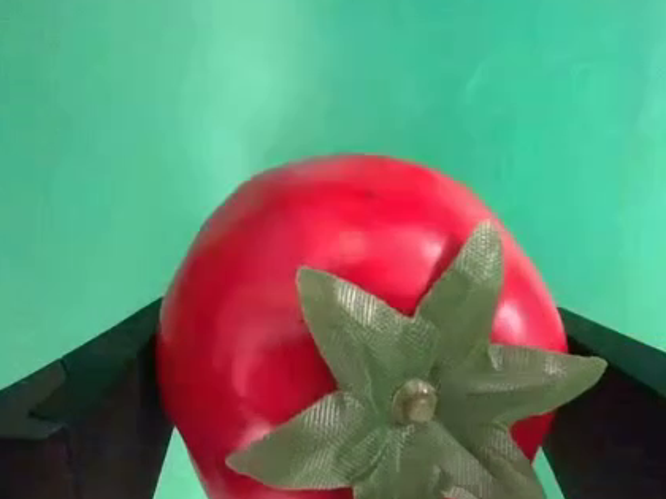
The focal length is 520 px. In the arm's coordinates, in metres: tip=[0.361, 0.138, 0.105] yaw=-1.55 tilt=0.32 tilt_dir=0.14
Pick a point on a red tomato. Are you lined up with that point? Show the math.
Red tomato: at (352, 333)
Where the gripper would land: (364, 324)
Gap right in the picture ≈ -0.004 m
Gap up in the picture ≈ 0.007 m
Picture right, in the arm's axes = (cos(yaw), sin(yaw)) = (cos(-1.55), sin(-1.55)) = (0.021, -1.000)
Picture up, in the arm's axes = (-sin(yaw), cos(yaw)) = (1.000, 0.021)
Move = gap right × picture right + gap up × picture up = -0.004 × (0.021, -1.000) + 0.007 × (1.000, 0.021) = (0.007, 0.004) m
Target = tip + move = (0.361, 0.138) + (0.007, 0.004) = (0.368, 0.142) m
Distance to move = √(0.007² + 0.004²) = 0.008 m
Lined up (within 0.02 m)? 0.008 < 0.02, so yes
